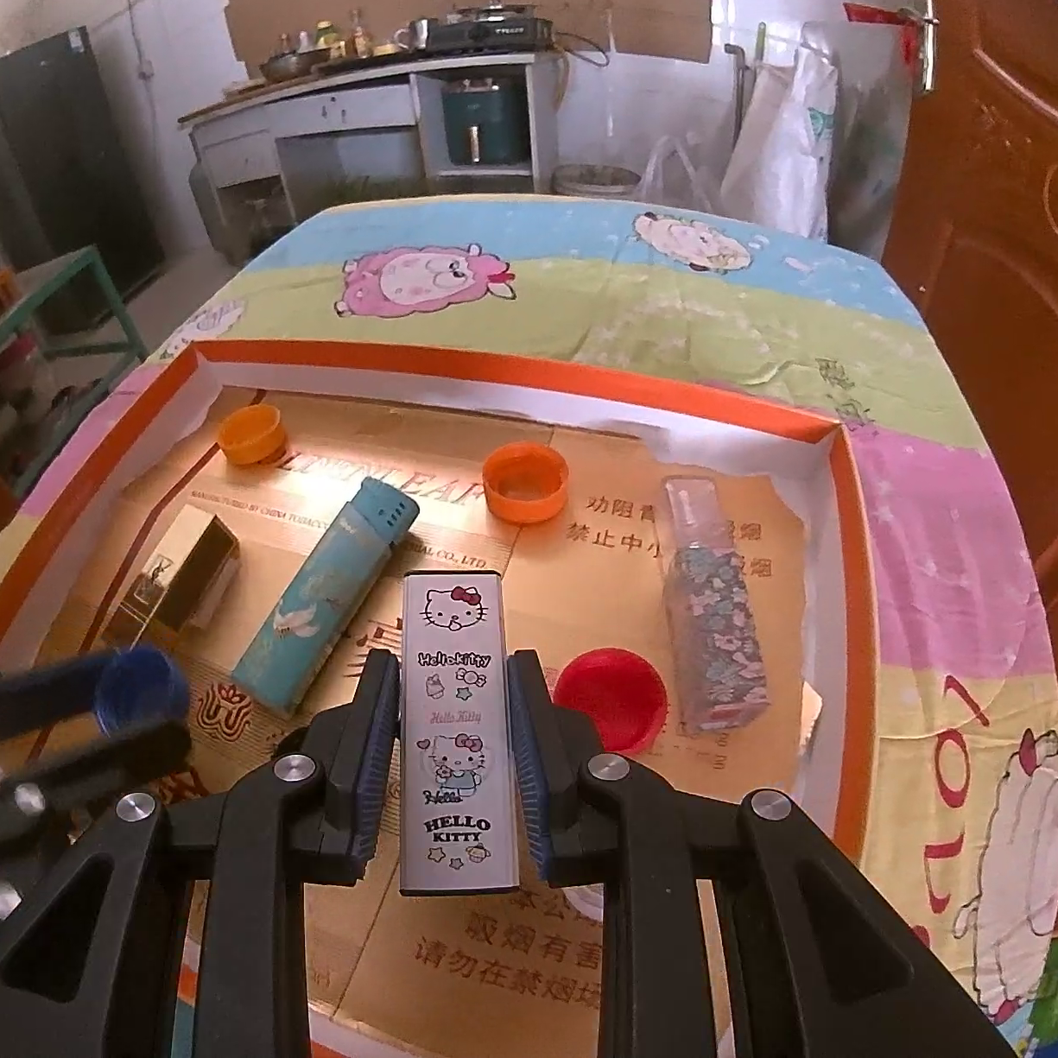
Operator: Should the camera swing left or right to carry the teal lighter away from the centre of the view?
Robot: right
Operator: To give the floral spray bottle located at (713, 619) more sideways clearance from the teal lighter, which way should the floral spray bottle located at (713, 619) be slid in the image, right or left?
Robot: right
